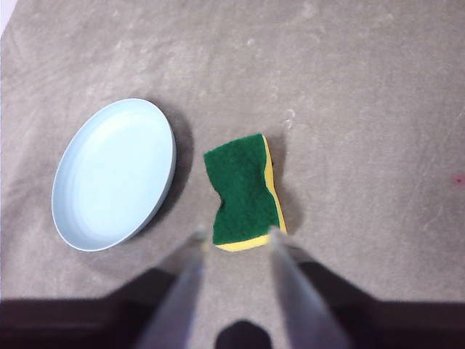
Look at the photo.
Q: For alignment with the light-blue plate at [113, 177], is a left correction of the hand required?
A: yes
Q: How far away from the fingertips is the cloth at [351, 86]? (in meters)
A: 0.247 meters, roughly.
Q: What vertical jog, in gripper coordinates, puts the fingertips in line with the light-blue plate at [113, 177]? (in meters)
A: The gripper should go 0.089 meters down.
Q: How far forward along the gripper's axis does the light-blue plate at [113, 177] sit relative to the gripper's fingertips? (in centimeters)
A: I'd say 28.5 centimeters.
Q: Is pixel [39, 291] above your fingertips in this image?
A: No.
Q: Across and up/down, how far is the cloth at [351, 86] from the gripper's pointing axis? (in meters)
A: The gripper should go 0.112 meters right and 0.035 meters up.
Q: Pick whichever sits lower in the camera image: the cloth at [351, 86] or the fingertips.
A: In the camera image, the fingertips appear lower than the cloth at [351, 86].
